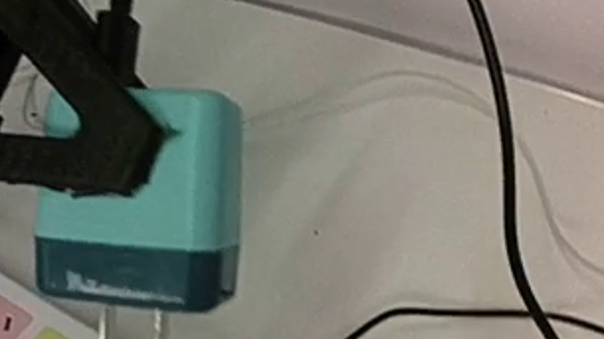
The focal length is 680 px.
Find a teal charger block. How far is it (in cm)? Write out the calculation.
Location: (163, 205)
Edge pixels: (41, 197), (241, 202)
Size in the image = √((241 − 41)² + (202 − 197)²) = 200 px
Real size ≈ 4.2 cm
Depth = focal length × real size / size in the image = 680 × 4.2 / 200 = 14.3 cm
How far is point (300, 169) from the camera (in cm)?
40.7
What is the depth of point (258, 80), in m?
0.472
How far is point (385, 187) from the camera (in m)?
0.389
